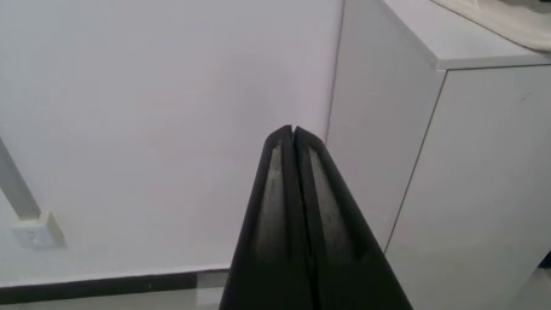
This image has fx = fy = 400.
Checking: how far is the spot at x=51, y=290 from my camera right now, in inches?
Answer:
33.4
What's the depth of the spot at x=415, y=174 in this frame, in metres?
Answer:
0.367
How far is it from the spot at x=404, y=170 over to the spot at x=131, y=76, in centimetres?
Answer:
38.8
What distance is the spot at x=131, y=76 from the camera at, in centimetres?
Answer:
55.1
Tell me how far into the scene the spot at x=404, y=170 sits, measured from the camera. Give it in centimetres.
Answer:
38.6
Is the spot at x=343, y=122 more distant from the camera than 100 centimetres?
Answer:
No.
